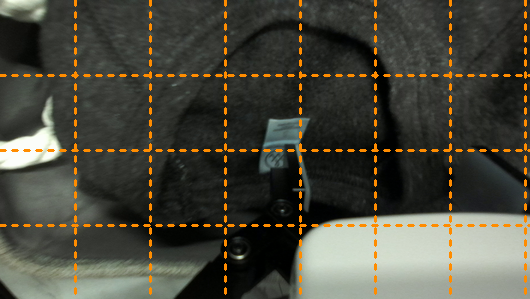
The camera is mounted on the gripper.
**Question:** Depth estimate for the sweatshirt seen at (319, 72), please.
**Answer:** Approximately 0.15 meters.

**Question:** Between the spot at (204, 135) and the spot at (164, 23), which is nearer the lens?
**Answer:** The spot at (164, 23).

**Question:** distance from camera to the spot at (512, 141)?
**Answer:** Approximately 0.15 meters.

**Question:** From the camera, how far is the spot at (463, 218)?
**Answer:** Approximately 0.08 meters.

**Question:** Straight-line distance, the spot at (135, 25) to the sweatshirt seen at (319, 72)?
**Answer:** Approximately 0.09 meters.

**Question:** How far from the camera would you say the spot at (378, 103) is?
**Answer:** Approximately 0.15 meters.

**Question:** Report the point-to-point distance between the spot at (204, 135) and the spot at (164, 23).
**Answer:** Approximately 0.06 meters.

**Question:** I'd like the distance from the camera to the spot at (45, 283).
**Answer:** Approximately 0.31 meters.

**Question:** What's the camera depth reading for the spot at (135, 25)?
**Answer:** Approximately 0.13 meters.

